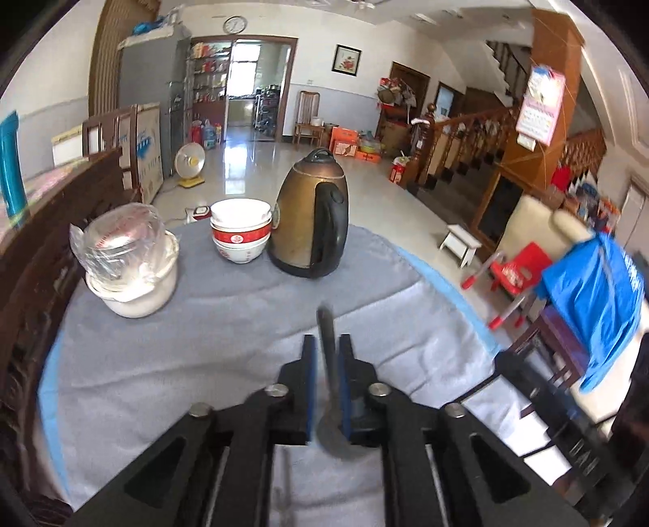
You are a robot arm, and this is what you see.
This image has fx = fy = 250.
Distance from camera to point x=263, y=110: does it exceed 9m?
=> Nope.
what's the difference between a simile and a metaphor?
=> a simile compares things using words like 'like' or 'as', while a metaphor says one thing is another.
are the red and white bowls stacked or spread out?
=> they're stacked one inside another.
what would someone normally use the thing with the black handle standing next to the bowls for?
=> boiling water
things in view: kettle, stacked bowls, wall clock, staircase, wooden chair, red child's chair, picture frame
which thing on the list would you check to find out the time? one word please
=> clock
